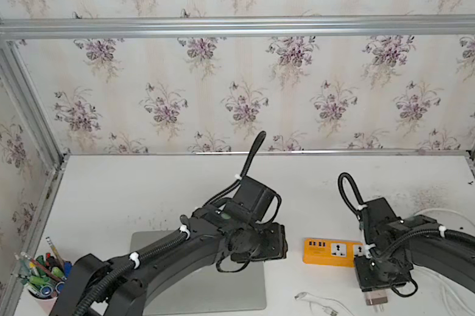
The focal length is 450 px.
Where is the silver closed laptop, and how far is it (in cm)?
(244, 290), 95.7 cm
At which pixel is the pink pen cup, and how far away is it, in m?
(44, 276), 0.868 m
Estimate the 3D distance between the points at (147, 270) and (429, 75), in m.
0.884
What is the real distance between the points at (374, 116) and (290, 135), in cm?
22.9
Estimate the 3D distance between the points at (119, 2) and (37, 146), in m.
0.460
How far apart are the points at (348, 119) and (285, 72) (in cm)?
22.6
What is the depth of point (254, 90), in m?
1.123
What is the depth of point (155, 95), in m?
1.121
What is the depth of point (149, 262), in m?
0.540
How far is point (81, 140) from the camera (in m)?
1.210
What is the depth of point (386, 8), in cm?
98.2
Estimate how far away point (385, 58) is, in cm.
106.7
